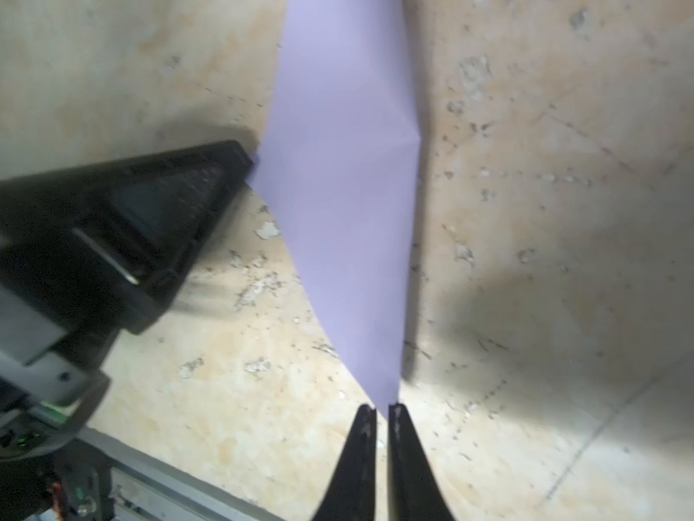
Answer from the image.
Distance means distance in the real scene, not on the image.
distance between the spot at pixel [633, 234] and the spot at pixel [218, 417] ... 236 millimeters.
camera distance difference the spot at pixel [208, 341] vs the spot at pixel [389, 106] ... 75 millimeters.
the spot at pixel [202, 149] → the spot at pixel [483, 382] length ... 162 millimeters.
